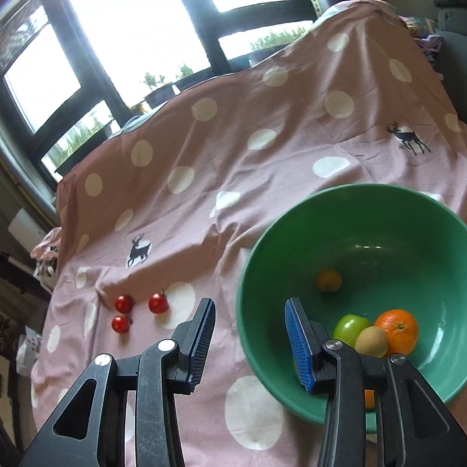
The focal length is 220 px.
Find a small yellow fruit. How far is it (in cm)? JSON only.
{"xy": [329, 279], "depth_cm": 20.4}
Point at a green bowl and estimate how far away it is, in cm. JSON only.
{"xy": [253, 273], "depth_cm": 17.8}
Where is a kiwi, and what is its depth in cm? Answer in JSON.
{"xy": [371, 341], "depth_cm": 12.9}
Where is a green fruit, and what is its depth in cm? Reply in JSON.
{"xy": [351, 328], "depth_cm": 15.6}
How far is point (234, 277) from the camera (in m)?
0.243
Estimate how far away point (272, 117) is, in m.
0.441
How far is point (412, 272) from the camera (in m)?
0.180
